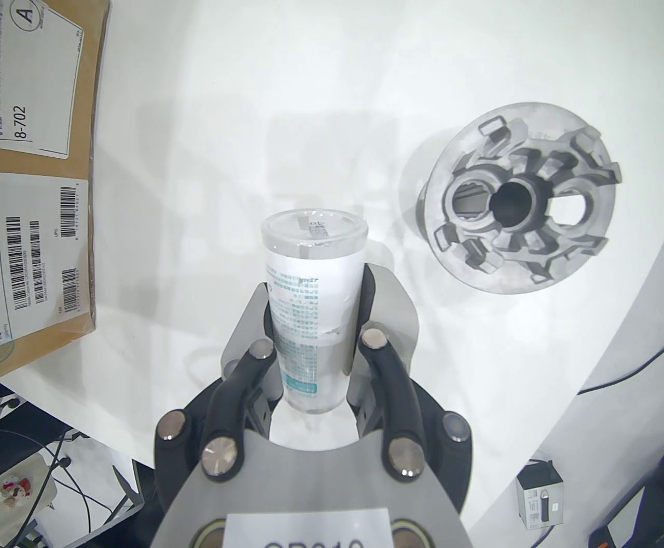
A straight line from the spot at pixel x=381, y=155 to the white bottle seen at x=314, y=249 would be 79 mm long.
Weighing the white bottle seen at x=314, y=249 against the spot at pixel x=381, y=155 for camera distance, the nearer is the white bottle seen at x=314, y=249.
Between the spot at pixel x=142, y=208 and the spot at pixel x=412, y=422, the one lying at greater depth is the spot at pixel x=142, y=208.
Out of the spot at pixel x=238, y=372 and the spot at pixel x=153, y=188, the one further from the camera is the spot at pixel x=153, y=188.
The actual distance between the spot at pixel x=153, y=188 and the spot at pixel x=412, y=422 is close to 185 mm.
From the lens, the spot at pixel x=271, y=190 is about 142 mm away.
